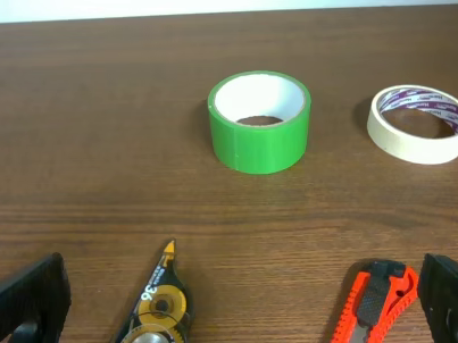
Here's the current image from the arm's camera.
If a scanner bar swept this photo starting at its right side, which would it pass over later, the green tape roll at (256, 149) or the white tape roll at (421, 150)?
The green tape roll
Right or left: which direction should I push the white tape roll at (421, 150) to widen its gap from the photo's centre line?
Right
